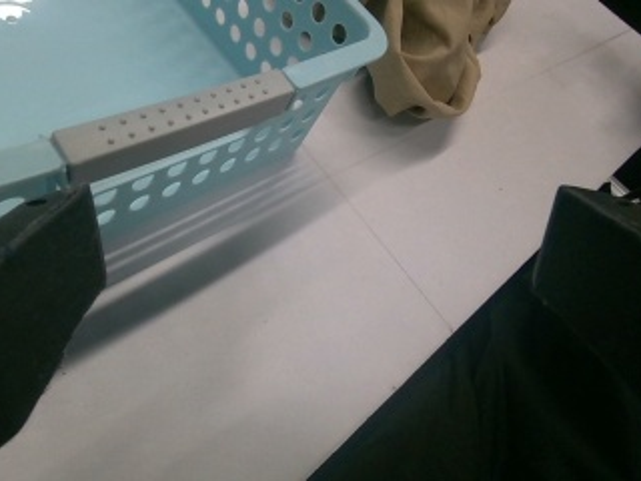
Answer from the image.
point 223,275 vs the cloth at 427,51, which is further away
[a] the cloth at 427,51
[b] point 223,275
a
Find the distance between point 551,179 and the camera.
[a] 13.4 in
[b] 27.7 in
a
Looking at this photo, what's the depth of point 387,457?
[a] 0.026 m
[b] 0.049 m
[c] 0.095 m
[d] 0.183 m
d
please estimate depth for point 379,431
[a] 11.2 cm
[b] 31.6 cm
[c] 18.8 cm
c
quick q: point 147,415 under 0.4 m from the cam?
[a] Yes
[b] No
a
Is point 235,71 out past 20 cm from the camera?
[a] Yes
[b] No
a
